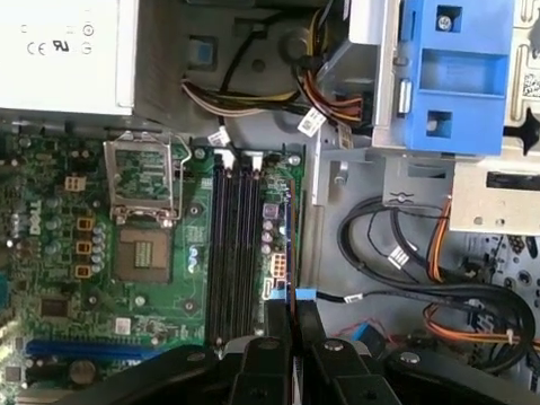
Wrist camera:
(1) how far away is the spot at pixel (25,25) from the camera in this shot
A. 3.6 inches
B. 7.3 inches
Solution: B
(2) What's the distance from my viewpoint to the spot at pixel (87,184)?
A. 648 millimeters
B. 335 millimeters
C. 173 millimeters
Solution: B
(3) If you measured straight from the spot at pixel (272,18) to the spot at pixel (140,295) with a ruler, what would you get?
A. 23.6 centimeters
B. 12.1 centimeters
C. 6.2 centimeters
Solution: A
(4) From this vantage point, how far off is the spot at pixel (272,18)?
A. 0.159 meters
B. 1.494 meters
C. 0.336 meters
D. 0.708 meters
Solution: C
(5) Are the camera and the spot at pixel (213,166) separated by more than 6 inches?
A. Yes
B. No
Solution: A
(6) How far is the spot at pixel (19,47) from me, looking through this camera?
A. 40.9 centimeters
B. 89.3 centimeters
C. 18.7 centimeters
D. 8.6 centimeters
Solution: C
